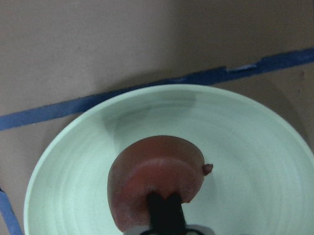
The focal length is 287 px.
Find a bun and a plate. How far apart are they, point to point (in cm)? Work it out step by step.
Bun: pixel (151, 169), depth ≈ 15.2 cm
Plate: pixel (262, 147), depth ≈ 19.0 cm
Difference across the image ≈ 7.5 cm
Depth difference = 19.0 − 15.2 = 3.8 cm
Total distance = √(difference across the image² + depth difference²) = √(7.5² + 3.8²) = 8.4 cm
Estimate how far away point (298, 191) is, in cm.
19.3
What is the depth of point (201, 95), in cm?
17.1
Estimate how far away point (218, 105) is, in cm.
17.6
